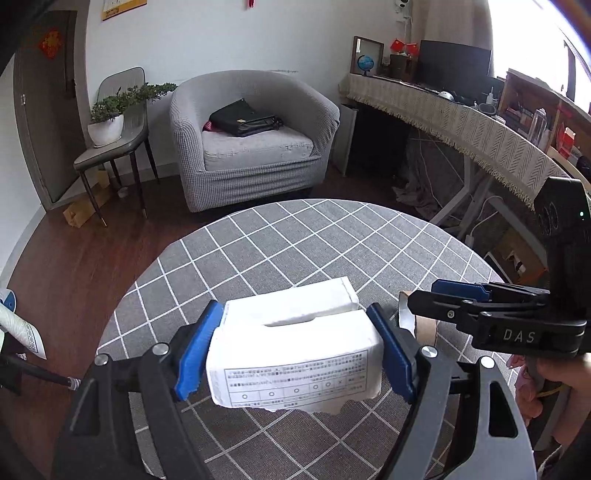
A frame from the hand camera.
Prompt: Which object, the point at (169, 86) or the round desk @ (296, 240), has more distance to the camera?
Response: The point at (169, 86).

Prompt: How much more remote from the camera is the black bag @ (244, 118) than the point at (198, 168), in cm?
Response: About 18.2 centimeters.

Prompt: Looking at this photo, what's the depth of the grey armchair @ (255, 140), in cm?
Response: About 88.4 centimeters.

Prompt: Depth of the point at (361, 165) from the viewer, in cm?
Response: About 143.2 centimeters.

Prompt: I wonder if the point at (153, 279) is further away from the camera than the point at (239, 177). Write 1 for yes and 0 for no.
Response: 0

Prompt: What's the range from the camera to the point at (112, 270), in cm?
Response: About 78.4 centimeters.

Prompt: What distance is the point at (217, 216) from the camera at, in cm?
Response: About 107.5 centimeters.

